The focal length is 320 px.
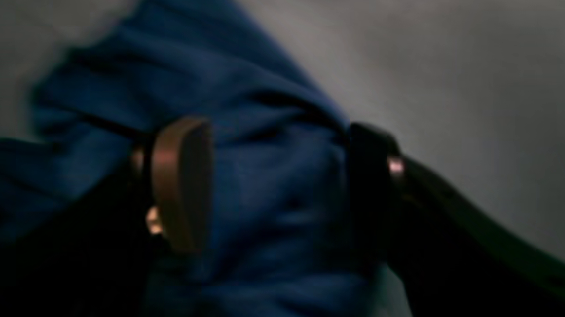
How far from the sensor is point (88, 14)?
0.220 m

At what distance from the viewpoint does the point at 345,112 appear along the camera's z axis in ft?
0.480

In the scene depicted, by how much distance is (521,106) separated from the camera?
0.122m

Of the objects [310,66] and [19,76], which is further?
[19,76]

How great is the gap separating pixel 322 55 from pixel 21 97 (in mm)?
237

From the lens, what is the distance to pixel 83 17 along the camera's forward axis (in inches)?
8.72

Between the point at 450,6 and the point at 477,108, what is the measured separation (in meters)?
0.045

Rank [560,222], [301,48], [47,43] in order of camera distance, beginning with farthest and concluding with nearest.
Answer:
[47,43]
[301,48]
[560,222]

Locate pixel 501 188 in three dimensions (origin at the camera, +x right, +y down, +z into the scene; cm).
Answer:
(8.3, 1.1, 12.1)

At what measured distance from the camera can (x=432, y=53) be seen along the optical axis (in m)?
0.135

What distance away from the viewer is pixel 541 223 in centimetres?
11.5

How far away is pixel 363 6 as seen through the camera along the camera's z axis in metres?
0.148

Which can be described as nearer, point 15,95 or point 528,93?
point 528,93

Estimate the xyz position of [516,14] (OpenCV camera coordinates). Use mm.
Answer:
(91, -56, 125)

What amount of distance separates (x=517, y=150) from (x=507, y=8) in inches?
2.22

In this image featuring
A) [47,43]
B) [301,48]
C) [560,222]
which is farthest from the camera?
[47,43]

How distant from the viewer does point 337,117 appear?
126 millimetres

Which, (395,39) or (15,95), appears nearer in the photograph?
(395,39)

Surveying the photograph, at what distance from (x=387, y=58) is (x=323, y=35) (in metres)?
0.033

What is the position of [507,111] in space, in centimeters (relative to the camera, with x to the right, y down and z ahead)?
(8.6, -1.8, 12.3)

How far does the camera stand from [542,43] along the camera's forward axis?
0.121m

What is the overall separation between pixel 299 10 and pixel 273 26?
15 mm

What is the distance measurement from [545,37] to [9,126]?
1.099 feet
